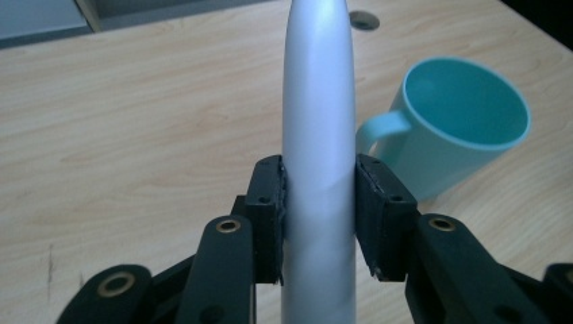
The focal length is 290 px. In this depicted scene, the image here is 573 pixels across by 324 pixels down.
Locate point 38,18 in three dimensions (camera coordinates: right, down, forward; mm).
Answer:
(-939, -546, 1103)

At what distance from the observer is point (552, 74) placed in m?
0.379

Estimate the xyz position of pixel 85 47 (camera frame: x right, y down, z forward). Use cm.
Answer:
(-24.1, -13.7, 34.9)

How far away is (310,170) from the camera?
89mm

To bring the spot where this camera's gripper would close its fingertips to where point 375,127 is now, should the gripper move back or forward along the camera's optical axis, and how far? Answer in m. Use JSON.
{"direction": "forward", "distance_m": 0.085}

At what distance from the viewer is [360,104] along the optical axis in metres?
0.330

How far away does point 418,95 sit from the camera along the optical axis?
0.249m

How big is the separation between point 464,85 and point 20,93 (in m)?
0.429

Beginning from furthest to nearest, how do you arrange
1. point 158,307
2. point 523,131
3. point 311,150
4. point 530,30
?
point 530,30 > point 523,131 > point 311,150 > point 158,307

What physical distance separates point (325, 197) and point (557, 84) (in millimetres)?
448

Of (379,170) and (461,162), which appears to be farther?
(461,162)

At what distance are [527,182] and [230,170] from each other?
29.1 cm

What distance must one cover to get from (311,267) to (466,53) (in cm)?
42.4

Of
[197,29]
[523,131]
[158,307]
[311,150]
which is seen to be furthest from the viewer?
[197,29]

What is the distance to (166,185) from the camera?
0.858 feet

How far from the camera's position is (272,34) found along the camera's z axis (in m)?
0.384

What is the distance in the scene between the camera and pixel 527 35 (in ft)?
1.388

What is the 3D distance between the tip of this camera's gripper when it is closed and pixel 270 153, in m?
0.175

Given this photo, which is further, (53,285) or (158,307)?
(53,285)

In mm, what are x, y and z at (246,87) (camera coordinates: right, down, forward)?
(-45, -85, 332)

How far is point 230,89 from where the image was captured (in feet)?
1.075

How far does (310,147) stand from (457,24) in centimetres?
45.9

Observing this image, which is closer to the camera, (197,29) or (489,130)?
(489,130)

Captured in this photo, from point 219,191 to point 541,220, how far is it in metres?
0.295

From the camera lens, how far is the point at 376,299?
22.3 cm

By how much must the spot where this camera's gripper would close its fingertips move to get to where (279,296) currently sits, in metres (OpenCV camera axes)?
(-0.015, 0.094, 0.107)

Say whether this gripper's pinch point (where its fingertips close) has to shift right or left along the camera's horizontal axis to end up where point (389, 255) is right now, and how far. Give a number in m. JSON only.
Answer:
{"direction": "right", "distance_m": 0.018}
